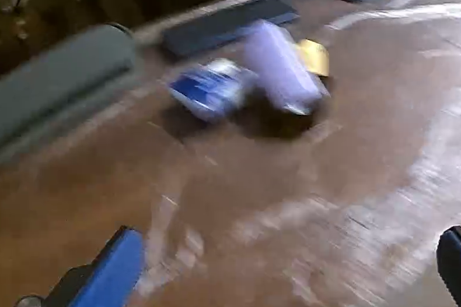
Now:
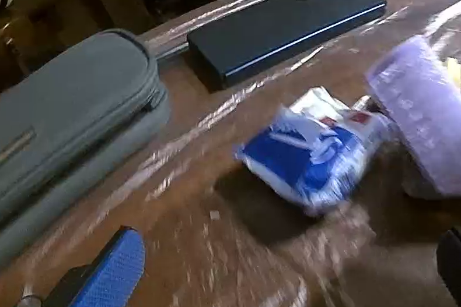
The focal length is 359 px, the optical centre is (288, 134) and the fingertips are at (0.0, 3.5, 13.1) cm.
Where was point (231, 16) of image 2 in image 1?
[192, 20]
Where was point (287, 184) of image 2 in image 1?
[191, 102]
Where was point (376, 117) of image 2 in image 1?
[250, 72]
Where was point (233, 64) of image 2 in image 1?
[185, 49]
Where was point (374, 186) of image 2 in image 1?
[251, 112]
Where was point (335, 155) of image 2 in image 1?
[218, 86]
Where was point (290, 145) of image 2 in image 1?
[194, 81]
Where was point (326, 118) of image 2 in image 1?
[222, 72]
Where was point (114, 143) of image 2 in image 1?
[103, 88]
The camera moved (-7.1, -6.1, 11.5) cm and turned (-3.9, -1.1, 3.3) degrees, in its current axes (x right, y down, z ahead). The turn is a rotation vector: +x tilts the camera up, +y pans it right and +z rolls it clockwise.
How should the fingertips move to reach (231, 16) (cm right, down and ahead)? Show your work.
In image 1: (192, 20)
Lens distortion: too large to triangulate
Estimated depth ~ 27.8 cm
Right of the camera ~ -4.6 cm
Down from the camera ~ -9.7 cm
Offset = (right, down, depth) - fingertips = (-4.6, -9.7, 27.8) - (0.0, 3.5, 13.1) = (-4.6, -13.2, 14.7) cm
Between the fingers? no
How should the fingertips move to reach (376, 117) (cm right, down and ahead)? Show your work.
In image 1: (250, 72)
Lens distortion: small
With the camera's turn undone = (250, 72) rotated by (3.9, 1.1, -3.3) degrees = (252, 49)
Shift in x = 252 - 376 = -124 px
Pixels from centre = 252 - 288 = -36 px
Depth = (focal length * move right - pixels from centre * move ahead) / shift = (359 * (-7.1) - (-36) * 11.5) / (-124) = (-2548.9 - (-414)) / (-124) = -2134.9 / (-124) = 17.2 cm
Right of the camera = (x - centre x) * depth / focal length = (376 - 288) * 17.2 / 359 = 4.2 cm
Down from the camera = (y - centre y) * depth / focal length = (117 - 134) * 17.2 / 359 = -0.8 cm
Offset = (right, down, depth) - fingertips = (4.2, -0.8, 17.2) - (0.0, 3.5, 13.1) = (4.2, -4.3, 4.1) cm
Between the fingers? no
